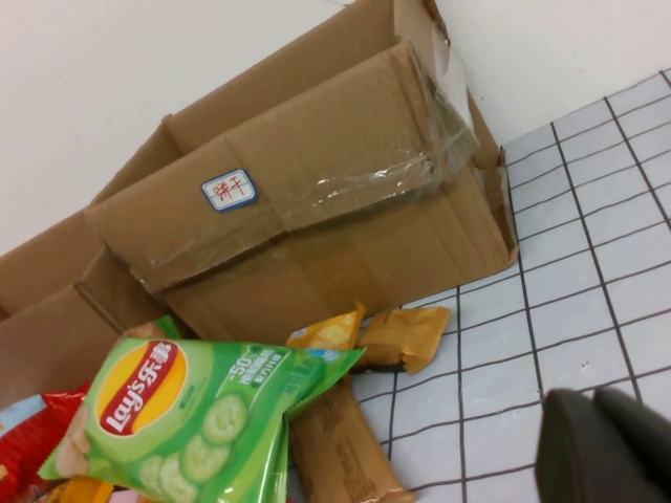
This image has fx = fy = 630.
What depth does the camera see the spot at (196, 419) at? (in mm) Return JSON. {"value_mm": 369}
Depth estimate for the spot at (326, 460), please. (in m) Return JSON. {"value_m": 0.386}
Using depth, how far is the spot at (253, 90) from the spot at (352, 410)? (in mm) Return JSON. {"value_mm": 309}
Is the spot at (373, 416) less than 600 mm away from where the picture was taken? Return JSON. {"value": true}
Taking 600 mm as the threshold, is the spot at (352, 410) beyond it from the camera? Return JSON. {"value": false}
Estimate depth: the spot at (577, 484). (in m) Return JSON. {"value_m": 0.089}
